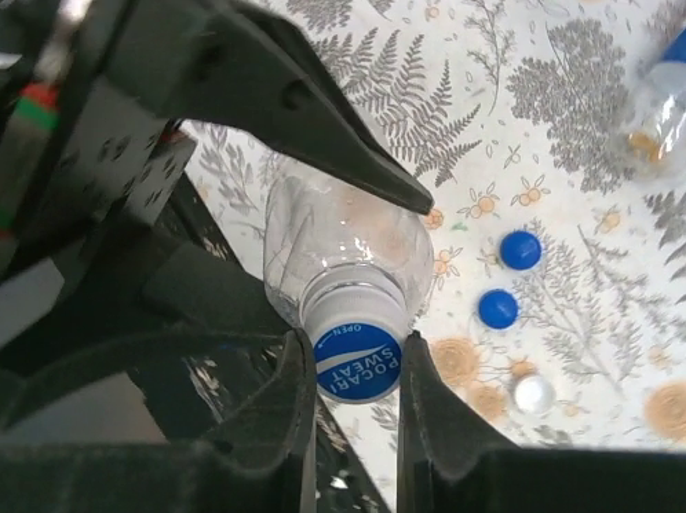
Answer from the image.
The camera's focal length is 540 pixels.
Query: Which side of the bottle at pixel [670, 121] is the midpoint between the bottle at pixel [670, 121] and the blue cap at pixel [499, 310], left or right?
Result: left
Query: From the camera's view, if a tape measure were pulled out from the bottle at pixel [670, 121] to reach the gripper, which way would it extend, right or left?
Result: left
